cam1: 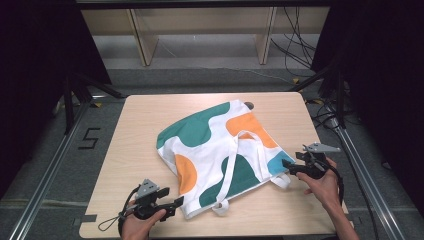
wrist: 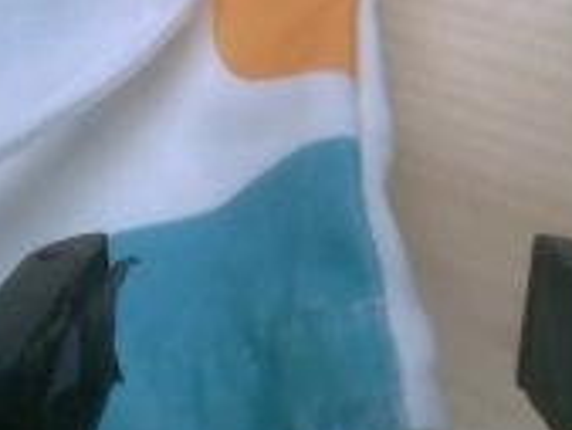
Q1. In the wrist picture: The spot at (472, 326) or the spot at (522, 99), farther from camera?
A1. spot at (522, 99)

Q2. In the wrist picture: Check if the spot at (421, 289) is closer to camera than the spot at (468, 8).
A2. yes

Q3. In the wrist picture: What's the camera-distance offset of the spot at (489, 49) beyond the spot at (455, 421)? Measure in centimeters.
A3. 6.0

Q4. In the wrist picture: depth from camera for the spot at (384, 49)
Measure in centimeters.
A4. 21.5

